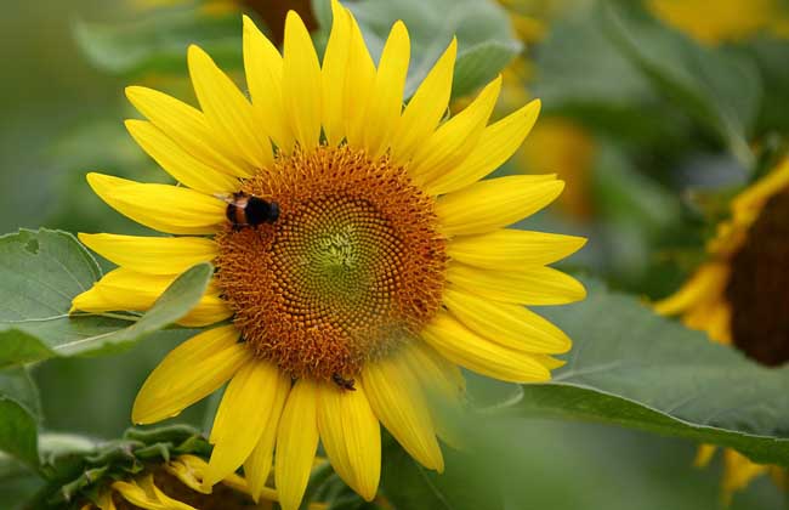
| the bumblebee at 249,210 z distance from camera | 56.4 centimeters. |
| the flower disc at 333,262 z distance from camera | 58.7 centimeters. |
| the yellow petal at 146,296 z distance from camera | 55.0 centimeters. |
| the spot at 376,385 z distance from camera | 57.3 centimeters. |
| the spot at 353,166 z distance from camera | 58.8 centimeters. |
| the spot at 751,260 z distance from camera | 76.5 centimeters. |
